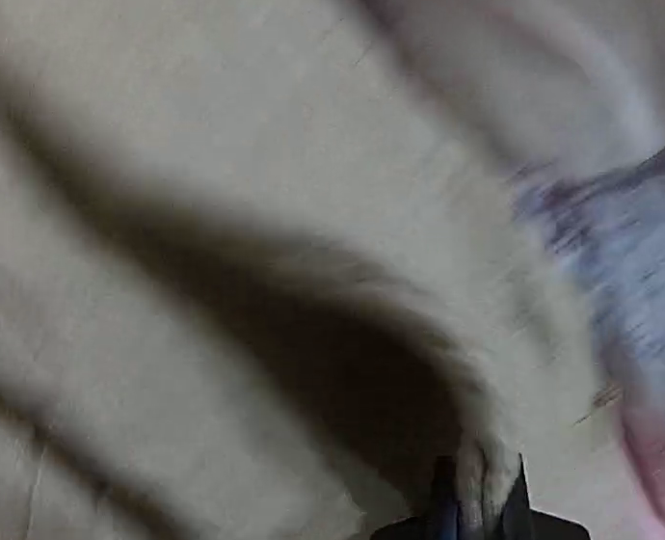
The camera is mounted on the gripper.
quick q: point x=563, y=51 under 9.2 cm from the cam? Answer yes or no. No.
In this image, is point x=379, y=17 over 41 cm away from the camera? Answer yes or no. No.
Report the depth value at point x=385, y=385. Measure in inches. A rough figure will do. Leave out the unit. 6
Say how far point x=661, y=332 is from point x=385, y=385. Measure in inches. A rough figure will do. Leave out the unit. 9
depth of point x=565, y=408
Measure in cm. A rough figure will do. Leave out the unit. 28
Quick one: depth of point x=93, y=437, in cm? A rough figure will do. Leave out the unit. 10
